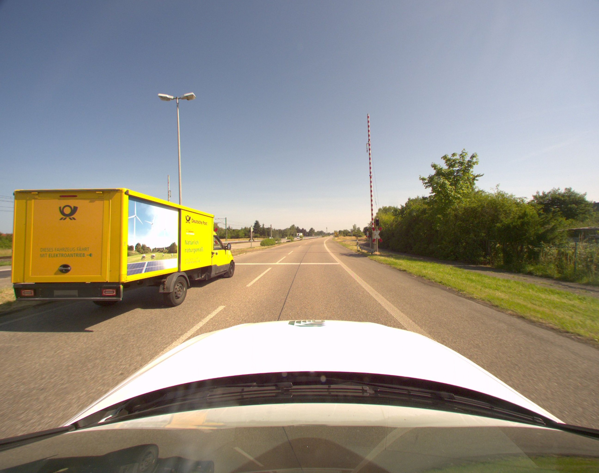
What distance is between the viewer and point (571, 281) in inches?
332

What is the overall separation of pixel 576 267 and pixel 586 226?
1988cm

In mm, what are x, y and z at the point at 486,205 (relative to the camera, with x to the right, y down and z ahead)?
(10648, -1694, 13027)

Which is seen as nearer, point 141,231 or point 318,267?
point 141,231

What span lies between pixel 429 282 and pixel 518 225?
7.93 meters

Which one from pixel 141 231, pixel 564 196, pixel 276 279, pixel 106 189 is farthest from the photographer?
pixel 564 196

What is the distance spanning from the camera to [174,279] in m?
5.56

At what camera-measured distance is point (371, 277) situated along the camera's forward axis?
26.2 feet

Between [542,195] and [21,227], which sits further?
[542,195]

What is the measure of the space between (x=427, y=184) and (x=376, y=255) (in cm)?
654

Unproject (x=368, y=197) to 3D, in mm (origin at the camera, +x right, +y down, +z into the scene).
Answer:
(5618, -3243, 19375)

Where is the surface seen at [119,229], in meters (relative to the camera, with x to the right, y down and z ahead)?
(-2.88, -0.08, 3.51)

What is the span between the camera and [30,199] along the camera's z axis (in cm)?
252

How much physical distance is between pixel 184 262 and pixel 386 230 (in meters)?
27.4

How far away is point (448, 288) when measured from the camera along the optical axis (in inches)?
248

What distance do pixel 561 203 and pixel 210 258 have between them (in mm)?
58840

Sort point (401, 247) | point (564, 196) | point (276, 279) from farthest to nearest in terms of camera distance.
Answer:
point (564, 196)
point (401, 247)
point (276, 279)

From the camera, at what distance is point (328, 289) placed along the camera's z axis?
6.20 m

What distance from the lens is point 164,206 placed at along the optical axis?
4554 mm

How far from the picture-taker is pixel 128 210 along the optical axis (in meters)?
3.70

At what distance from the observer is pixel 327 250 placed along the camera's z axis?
2260cm

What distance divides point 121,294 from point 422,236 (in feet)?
70.1

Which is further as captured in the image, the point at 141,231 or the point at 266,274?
the point at 266,274
